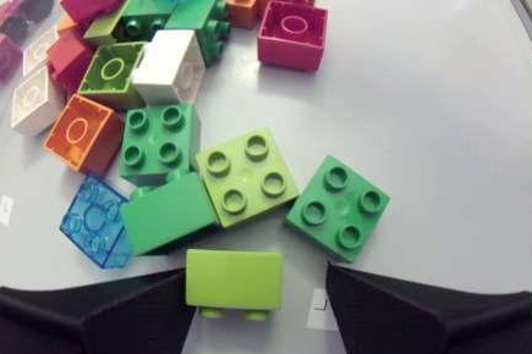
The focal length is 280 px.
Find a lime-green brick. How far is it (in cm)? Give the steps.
Location: (235, 281)
Opposite edges: (184, 282), (280, 286)
Span in pixels = sqrt((280 - 184)**2 + (286 - 282)**2) = 96 px
True span ~ 3.0 cm
Distance = focal length * true span / span in pixels = 280 * 3.0 / 96 = 8.8 cm
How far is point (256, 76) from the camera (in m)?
0.134
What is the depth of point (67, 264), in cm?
11.6
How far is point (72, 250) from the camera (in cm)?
11.7
